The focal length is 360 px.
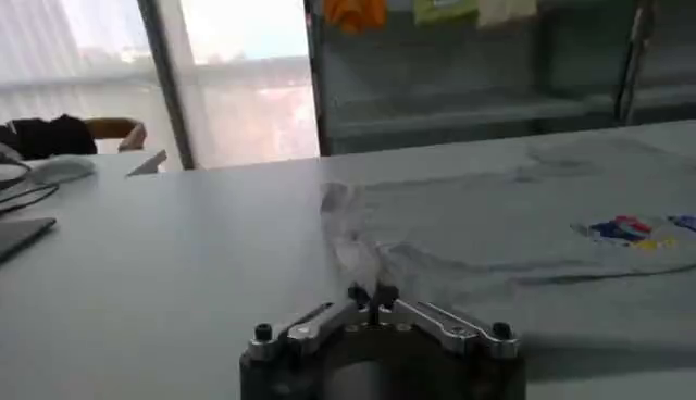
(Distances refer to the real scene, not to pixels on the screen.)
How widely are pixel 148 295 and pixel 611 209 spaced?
1.520 ft

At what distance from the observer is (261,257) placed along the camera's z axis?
368mm

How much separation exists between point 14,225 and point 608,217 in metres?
0.700

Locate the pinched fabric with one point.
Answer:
(359, 255)

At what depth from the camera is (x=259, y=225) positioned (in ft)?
1.422

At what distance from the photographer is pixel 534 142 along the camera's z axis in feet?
2.090

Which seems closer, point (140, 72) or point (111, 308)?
point (111, 308)

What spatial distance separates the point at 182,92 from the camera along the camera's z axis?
5.599 feet

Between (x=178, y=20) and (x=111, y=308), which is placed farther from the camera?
(x=178, y=20)

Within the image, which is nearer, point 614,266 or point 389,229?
point 614,266

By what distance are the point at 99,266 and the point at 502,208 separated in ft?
1.436

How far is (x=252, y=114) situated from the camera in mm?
1745

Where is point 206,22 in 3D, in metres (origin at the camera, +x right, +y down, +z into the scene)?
(-0.637, -0.812, 1.585)

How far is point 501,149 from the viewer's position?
2.047 ft

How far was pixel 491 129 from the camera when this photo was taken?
5.134ft

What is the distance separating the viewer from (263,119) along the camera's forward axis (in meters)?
1.755

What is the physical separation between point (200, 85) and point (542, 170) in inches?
63.87

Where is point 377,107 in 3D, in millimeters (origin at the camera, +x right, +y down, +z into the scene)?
(112, -382, 1404)
